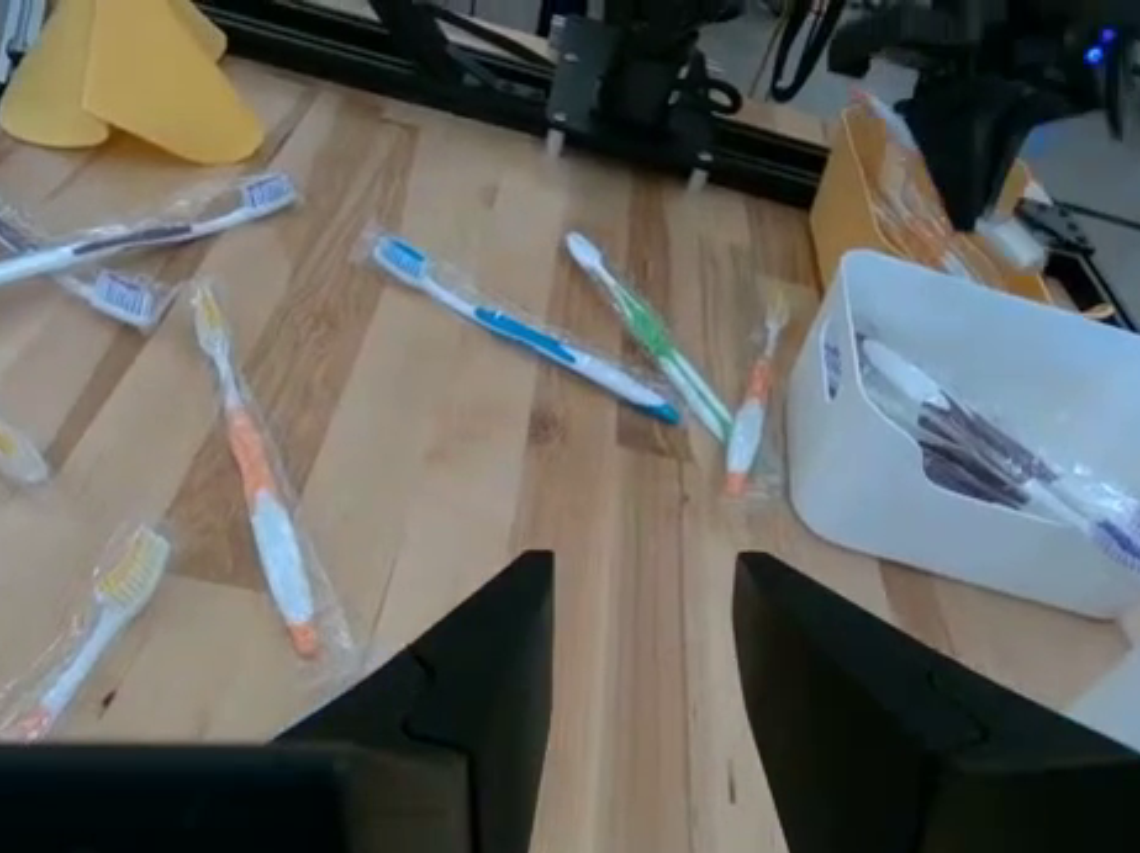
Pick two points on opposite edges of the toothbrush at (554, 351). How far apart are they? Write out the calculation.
True size ≈ 19.0 cm
Edges: (373, 243), (676, 423)
Size in the image = √((676 - 373)² + (423 - 243)²) = 352 px
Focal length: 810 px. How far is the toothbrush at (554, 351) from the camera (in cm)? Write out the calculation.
Depth = focal length × true size / size in the image = 810 × 19.0 / 352 = 43.7 cm
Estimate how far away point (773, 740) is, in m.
0.090
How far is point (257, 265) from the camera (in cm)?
41.5
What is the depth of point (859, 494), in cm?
35.5
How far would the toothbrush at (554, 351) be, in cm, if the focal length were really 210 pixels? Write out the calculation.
Depth = focal length × true size / size in the image = 210 × 19.0 / 352 = 11.3 cm
